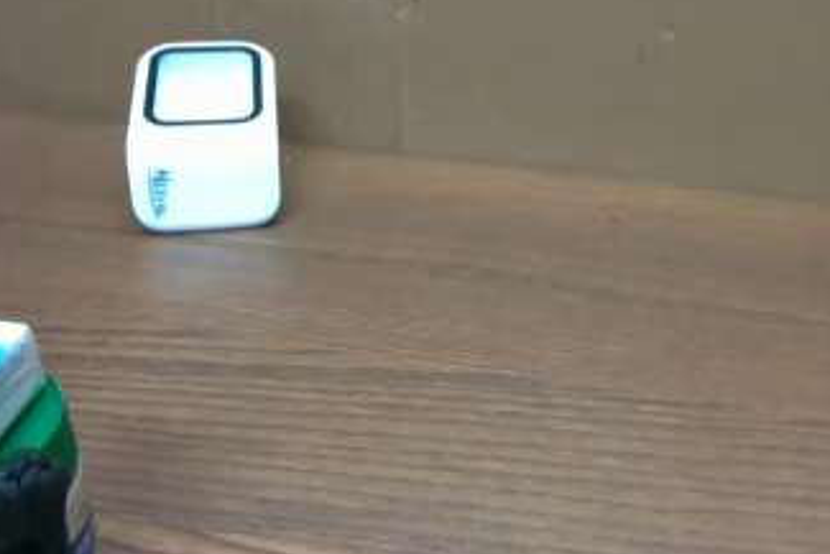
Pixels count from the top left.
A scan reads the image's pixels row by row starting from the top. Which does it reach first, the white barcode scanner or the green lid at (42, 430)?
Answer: the white barcode scanner
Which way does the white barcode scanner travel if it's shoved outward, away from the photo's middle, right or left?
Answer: left
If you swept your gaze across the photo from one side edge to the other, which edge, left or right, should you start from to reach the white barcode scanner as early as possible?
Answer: left
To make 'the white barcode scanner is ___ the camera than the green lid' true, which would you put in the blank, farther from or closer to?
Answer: farther from
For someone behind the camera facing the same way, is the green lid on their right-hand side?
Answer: no
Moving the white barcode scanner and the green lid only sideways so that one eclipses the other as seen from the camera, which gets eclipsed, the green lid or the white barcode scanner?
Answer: the white barcode scanner
